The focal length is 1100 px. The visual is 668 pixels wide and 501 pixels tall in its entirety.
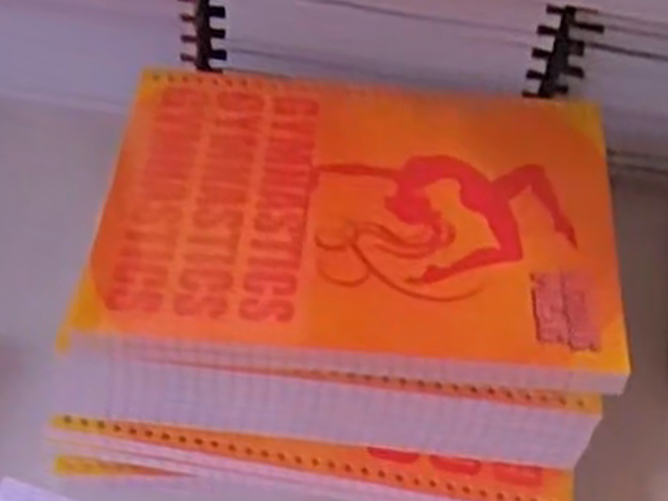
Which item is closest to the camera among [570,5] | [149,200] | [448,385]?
[448,385]

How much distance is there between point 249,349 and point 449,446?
8.2cm

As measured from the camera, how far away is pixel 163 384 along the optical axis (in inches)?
15.66

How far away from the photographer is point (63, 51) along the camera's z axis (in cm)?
54.0

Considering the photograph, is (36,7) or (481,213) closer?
(481,213)

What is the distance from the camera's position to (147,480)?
42.3 centimetres

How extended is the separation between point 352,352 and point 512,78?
0.176 m

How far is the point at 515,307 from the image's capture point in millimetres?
402

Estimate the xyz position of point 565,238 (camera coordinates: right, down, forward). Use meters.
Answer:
(0.090, -0.005, 0.425)

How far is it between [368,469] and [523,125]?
164 millimetres

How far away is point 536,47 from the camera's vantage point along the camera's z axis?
0.485 meters

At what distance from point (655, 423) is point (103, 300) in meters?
0.226

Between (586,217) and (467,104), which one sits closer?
(586,217)

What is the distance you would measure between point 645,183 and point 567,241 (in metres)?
0.123

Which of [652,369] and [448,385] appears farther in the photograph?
[652,369]

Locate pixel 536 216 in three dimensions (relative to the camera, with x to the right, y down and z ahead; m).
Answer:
(0.080, -0.013, 0.433)

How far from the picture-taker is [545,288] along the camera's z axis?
40.8cm

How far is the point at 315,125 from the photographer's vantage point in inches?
18.21

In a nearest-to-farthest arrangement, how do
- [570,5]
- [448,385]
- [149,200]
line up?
[448,385] → [149,200] → [570,5]

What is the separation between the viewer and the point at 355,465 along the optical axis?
0.406m

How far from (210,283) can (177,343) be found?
1.06 inches

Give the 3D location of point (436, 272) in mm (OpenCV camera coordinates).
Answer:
(39, 9, 413)

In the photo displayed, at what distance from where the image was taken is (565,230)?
1.405 ft
